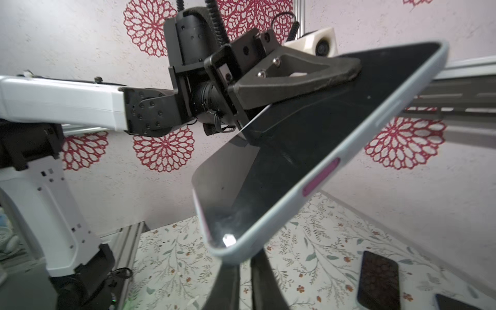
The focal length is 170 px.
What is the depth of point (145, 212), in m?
0.678
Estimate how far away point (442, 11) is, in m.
0.370
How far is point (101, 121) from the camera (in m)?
0.222
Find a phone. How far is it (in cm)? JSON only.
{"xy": [255, 182], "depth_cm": 8.1}
